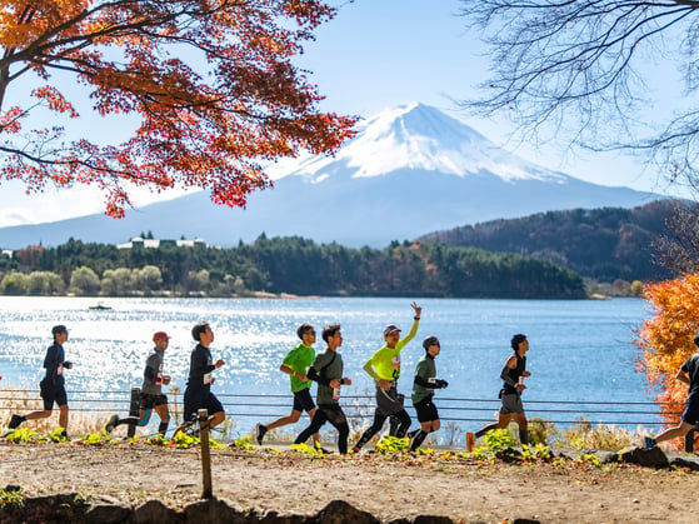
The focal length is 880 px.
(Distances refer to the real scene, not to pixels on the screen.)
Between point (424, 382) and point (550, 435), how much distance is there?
27.2ft

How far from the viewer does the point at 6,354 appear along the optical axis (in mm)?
50756

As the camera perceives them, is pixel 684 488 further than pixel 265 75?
No

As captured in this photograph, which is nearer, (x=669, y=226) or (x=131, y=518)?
(x=131, y=518)

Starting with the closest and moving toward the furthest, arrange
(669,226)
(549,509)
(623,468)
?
1. (549,509)
2. (623,468)
3. (669,226)

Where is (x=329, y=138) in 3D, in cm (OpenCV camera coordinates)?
(-25, -157, 1115)

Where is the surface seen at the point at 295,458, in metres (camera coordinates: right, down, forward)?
(-0.61, 2.22, 9.91)

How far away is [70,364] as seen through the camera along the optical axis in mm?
11636

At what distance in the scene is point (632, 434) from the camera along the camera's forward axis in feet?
57.2

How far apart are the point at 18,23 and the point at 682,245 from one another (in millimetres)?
17569

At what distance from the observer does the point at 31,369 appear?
4211 cm

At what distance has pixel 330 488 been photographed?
838 cm

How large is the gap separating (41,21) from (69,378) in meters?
34.0

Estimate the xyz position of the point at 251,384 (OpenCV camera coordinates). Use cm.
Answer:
(-448, 563, 4027)

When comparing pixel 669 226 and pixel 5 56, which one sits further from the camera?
pixel 669 226

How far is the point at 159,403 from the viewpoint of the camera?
1144 cm

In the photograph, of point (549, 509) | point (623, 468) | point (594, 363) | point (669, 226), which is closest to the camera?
point (549, 509)

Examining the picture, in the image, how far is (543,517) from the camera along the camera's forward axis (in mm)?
7504

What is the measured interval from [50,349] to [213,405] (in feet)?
9.00

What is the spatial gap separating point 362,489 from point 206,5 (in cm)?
609

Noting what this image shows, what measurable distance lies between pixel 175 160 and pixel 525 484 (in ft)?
20.2

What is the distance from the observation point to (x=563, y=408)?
32461 mm

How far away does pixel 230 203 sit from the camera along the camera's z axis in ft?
37.7
